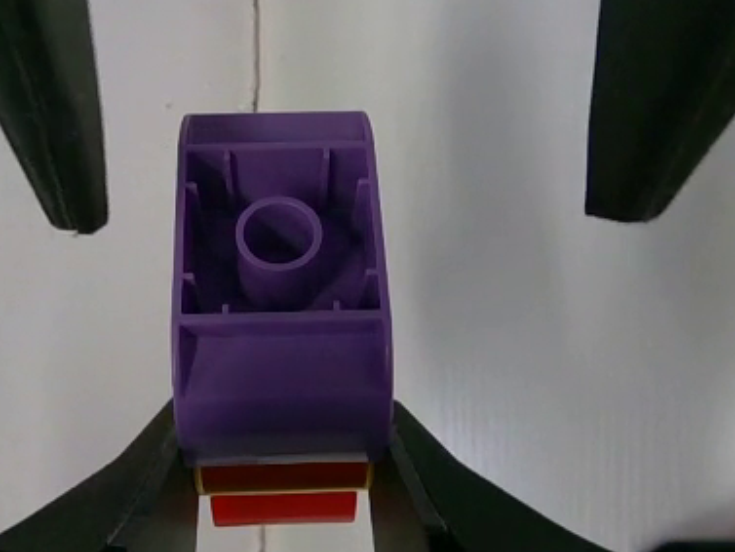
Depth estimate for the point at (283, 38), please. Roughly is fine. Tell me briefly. It's about 41 centimetres away.
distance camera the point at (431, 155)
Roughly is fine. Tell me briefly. 37 centimetres from the camera.
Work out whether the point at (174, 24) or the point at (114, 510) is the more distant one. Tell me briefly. The point at (174, 24), it's more distant.
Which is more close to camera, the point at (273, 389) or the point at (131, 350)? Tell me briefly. The point at (273, 389) is nearer.
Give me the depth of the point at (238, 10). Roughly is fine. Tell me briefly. Its depth is about 42 centimetres.
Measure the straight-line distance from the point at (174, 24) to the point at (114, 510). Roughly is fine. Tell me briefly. 40 centimetres
